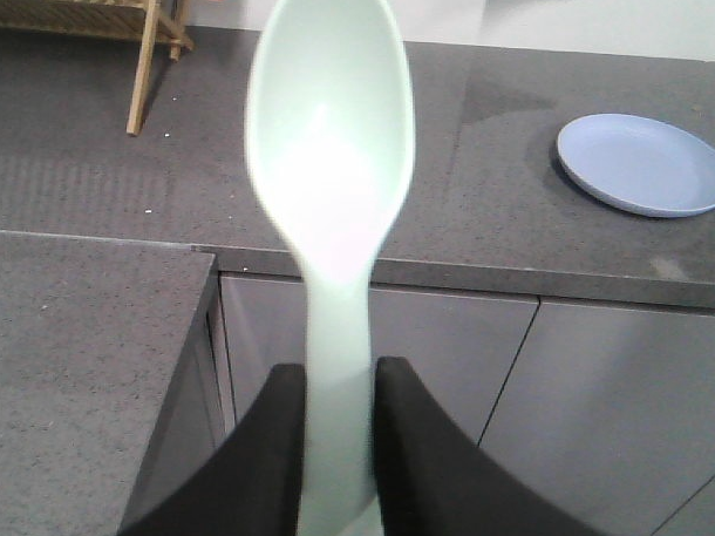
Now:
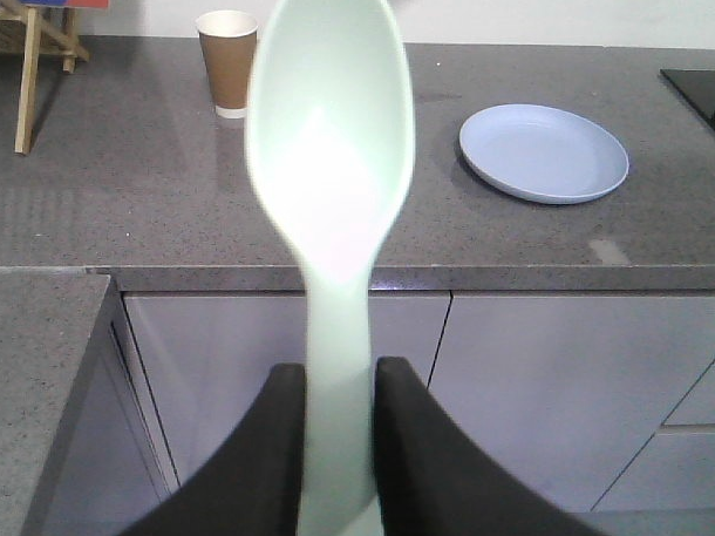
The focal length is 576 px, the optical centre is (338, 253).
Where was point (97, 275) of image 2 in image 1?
[202, 253]
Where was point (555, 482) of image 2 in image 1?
[619, 502]
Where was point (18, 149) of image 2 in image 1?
[129, 130]
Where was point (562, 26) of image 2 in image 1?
[663, 37]
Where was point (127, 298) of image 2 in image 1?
[223, 277]
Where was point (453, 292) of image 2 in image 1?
[541, 298]
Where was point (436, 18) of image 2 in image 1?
[533, 22]
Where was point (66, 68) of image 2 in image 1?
[172, 56]
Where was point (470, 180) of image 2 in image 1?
[566, 186]
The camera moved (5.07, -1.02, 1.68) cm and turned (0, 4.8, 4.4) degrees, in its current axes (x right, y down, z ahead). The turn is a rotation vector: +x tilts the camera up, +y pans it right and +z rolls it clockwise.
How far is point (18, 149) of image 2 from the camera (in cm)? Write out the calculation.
In image 1: (129, 130)
Lens distortion: small
Corrected for the turn = (129, 130) rotated by (0, -4.8, -4.4) degrees = (63, 144)
Disparity in x = 63 − 18 = 45 px
Pixels from centre = 63 − 338 = -275 px
Depth = (focal length × move right − pixels from centre × move ahead) ÷ disparity = (576 × 5.07 − (-275) × 1.68) ÷ 45 = (2920.32 − (-462)) ÷ 45 = 3382.32 ÷ 45 = 75.2 cm
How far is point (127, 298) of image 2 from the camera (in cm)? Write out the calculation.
In image 1: (223, 277)
Lens distortion: small
Corrected for the turn = (223, 277) rotated by (0, -4.8, -4.4) degrees = (174, 288)
Disparity in x = 174 − 127 = 47 px
Pixels from centre = 174 − 338 = -164 px
Depth = (focal length × move right − pixels from centre × move ahead) ÷ disparity = (576 × 5.07 − (-164) × 1.68) ÷ 47 = (2920.32 − (-275.52)) ÷ 47 = 3195.84 ÷ 47 = 68.0 cm
